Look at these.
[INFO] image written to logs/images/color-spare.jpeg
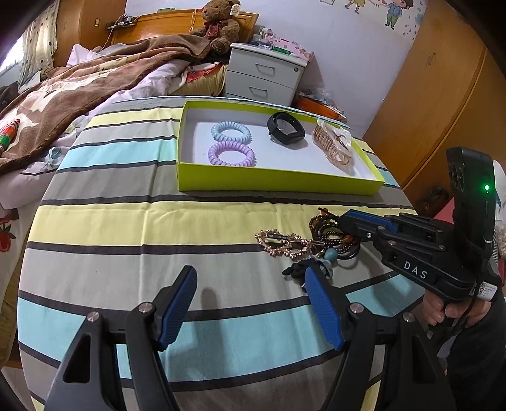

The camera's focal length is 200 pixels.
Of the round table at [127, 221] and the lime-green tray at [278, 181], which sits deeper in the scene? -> lime-green tray
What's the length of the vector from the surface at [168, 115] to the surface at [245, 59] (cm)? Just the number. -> 82.0
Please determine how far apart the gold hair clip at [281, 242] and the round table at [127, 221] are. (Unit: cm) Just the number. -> 13.9
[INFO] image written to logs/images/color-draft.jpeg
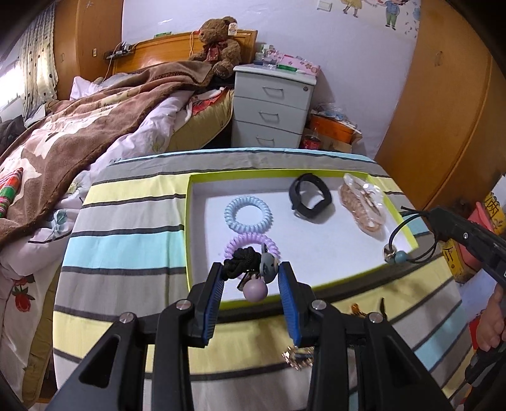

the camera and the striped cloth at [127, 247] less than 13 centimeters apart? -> no
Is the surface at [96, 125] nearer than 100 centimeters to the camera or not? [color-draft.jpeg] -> yes
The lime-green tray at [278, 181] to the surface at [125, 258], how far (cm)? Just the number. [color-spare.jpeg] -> 15.7
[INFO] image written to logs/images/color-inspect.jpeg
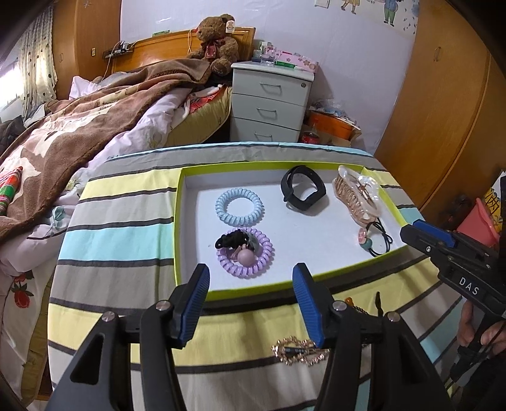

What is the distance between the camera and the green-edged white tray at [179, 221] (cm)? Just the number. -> 18.0
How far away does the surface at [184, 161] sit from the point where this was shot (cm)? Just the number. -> 27.7
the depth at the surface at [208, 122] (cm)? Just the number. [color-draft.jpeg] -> 79.6
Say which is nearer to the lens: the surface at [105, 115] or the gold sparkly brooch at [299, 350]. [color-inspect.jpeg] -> gold sparkly brooch at [299, 350]
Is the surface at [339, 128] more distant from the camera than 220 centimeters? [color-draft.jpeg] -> no
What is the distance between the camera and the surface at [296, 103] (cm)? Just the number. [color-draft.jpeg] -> 80.8
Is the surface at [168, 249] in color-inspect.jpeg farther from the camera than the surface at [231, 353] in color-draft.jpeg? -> yes
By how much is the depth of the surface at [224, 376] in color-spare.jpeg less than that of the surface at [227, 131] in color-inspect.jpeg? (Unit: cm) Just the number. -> 93.1
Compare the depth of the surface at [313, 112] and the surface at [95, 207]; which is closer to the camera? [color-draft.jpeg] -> surface at [95, 207]
